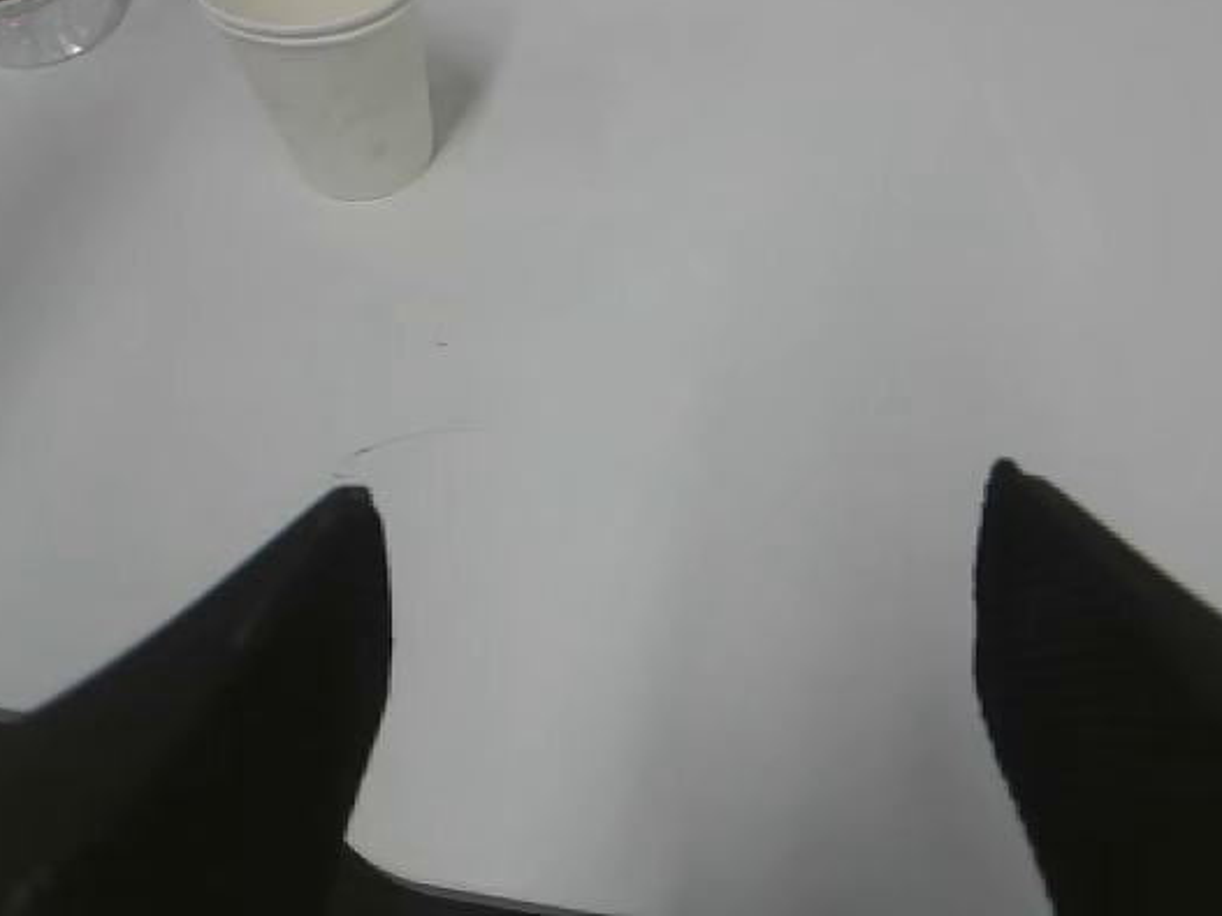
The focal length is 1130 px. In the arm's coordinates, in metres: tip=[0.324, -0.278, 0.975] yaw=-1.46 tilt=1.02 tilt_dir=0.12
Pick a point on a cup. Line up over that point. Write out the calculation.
Cup: at (323, 47)
Going straight down, the gripper lands at: (676, 873)
Gap right in the picture: about -0.110 m
Gap up in the picture: about 0.230 m
Picture right, in the arm's axes = (cos(yaw), sin(yaw)) = (cos(-1.46), sin(-1.46)) = (0.111, -0.994)
Picture up, in the arm's axes = (-sin(yaw), cos(yaw)) = (0.994, 0.111)
Move = gap right * picture right + gap up * picture up = -0.110 * (0.111, -0.994) + 0.230 * (0.994, 0.111) = (0.216, 0.135) m
Goal = tip + move = (0.324, -0.278) + (0.216, 0.135) = (0.540, -0.143) m
Distance to move = sqrt(0.216^2 + 0.135^2) = 0.255 m
Already lined up (within 0.02 m)? 0.255 >= 0.02, so no
